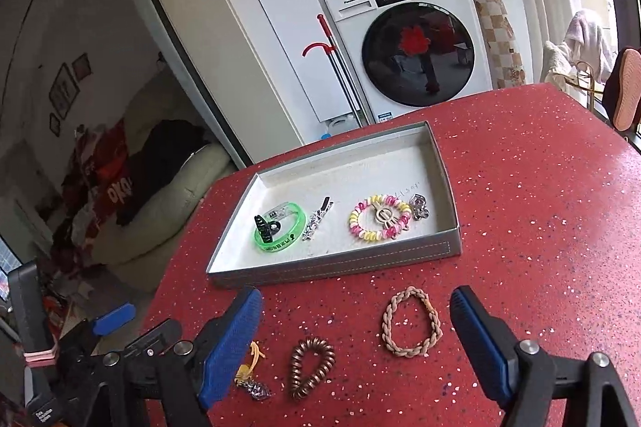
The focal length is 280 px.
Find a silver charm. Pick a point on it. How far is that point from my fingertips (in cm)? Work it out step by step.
Where the fingertips would meet: pixel (357, 293), depth ≈ 12.9 cm
Silver charm: pixel (315, 218), depth ≈ 34.8 cm
Ahead = object depth - fingertip depth = 34.8 - 12.9 = 21.9 cm
Right of the fingertips ≈ -5.0 cm
Down from the fingertips ≈ -3.4 cm
Straight-line distance = √(ahead² + right² + down²) = √(21.9² + (-5.0)² + (-3.4)²) = 22.7 cm
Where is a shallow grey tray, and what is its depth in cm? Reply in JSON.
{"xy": [399, 161], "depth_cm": 38.2}
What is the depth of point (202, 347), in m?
0.071
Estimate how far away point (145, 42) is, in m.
1.363
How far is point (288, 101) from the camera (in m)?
1.046
